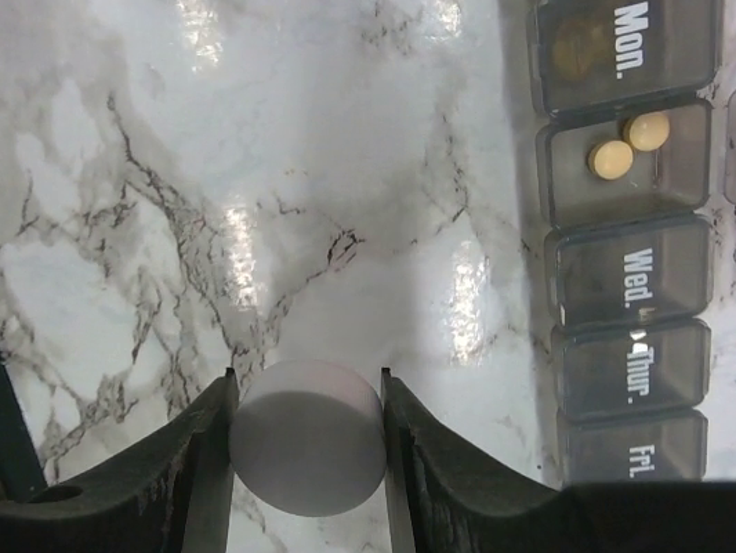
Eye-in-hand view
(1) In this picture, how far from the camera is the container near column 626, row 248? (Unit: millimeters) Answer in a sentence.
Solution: Its depth is about 138mm.
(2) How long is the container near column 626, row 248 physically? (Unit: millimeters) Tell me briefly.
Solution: Looks like 39mm.
